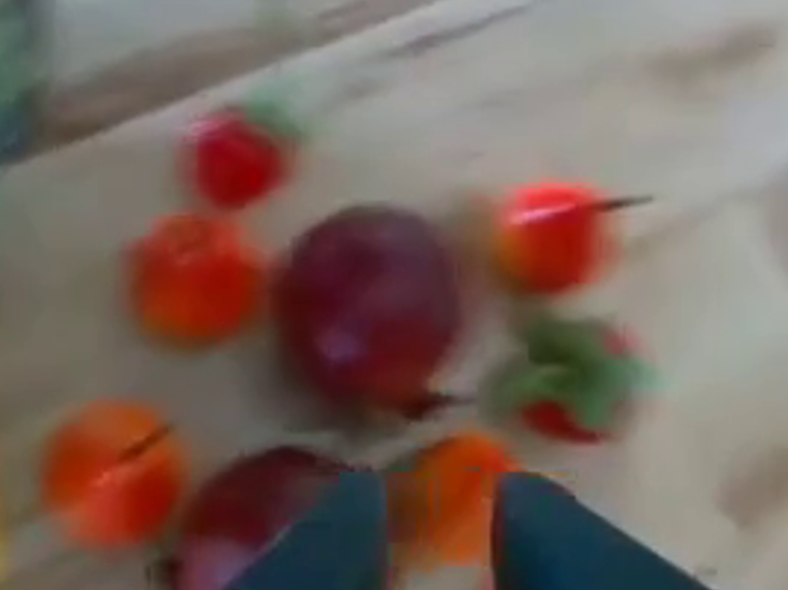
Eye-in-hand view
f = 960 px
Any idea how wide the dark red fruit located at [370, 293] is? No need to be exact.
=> I'd say 45 millimeters.
